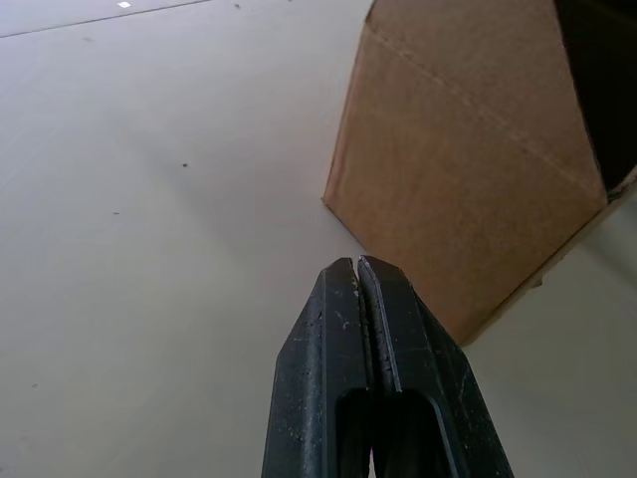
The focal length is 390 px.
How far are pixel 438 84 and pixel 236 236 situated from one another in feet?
0.259

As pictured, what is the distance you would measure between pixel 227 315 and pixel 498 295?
77 millimetres

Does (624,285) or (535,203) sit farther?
(624,285)

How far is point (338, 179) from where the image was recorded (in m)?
0.142

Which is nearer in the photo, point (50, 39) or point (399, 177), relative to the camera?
point (399, 177)

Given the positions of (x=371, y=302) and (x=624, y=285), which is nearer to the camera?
(x=371, y=302)

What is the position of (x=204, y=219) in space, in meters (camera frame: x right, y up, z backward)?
(-0.040, 0.006, -0.137)

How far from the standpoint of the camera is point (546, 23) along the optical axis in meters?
0.076

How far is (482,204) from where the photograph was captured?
0.327 feet

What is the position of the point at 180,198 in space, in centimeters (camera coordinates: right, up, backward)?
(-5.0, 1.4, -14.1)

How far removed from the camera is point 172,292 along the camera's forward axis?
4.66 inches

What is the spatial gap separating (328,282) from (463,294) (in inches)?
2.16

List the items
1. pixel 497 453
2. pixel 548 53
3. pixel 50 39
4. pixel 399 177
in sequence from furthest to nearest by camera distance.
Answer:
pixel 50 39 → pixel 399 177 → pixel 548 53 → pixel 497 453

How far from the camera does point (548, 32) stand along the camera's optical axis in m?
0.076

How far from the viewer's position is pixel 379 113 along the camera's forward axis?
11.3cm

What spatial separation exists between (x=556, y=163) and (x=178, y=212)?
11.4 cm

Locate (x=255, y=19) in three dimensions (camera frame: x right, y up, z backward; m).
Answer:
(-0.037, 0.127, -0.227)

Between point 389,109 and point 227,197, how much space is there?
67 millimetres

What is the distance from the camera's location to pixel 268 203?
14.6 centimetres

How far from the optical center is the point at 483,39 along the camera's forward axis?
85 mm

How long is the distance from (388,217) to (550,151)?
55mm

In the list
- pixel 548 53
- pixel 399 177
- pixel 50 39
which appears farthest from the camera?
pixel 50 39

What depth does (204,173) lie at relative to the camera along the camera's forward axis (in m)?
0.149
